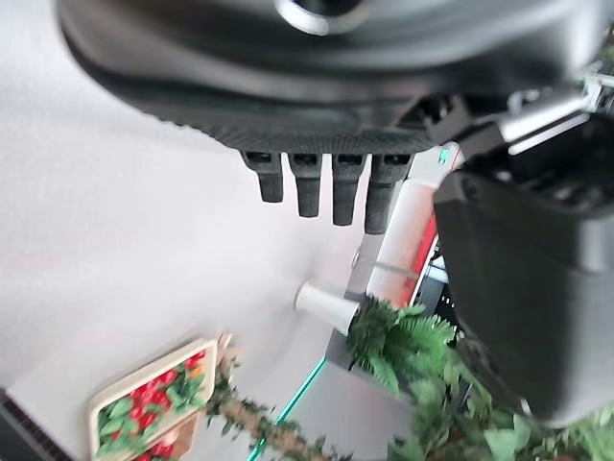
The spot at x=577, y=384 lies at roughly 61 mm from the camera.
The spot at x=17, y=165 lies at roughly 543 mm from the camera.
The spot at x=178, y=425 lies at roughly 1099 mm from the camera.
The spot at x=25, y=348 lies at roughly 651 mm from the camera.
The spot at x=485, y=352 lies at roughly 83 mm from the camera.
